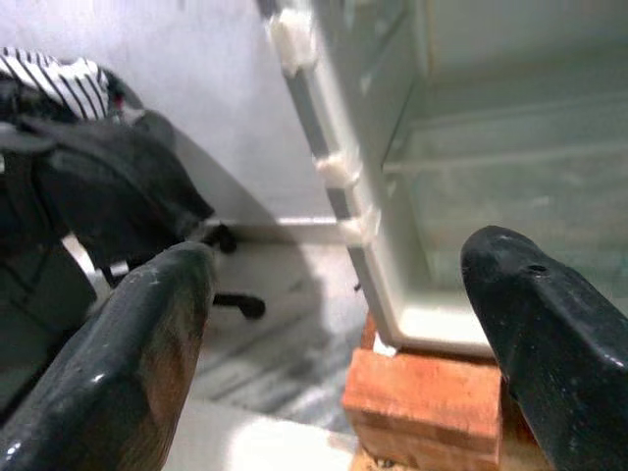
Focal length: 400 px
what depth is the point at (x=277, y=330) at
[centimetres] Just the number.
100.7
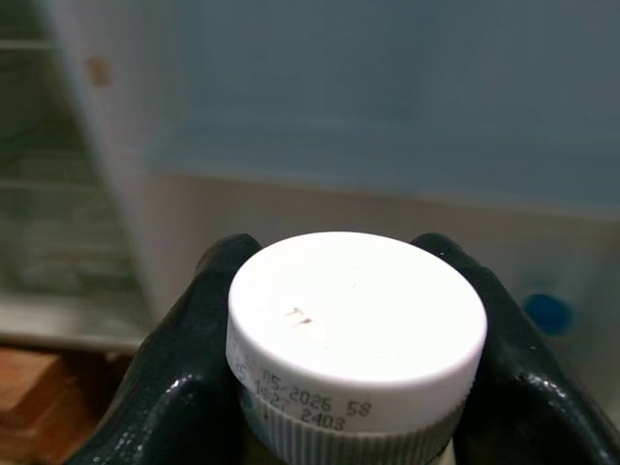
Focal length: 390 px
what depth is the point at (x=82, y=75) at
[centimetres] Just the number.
21.3
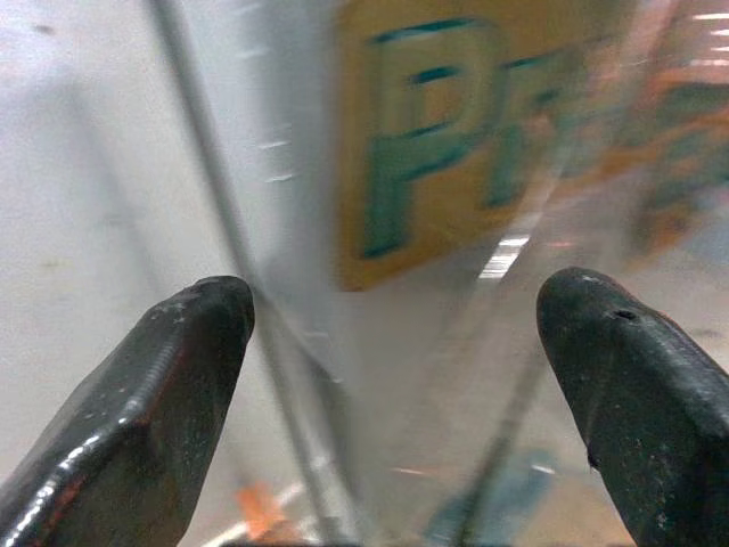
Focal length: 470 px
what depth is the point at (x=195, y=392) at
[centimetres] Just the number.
7.0
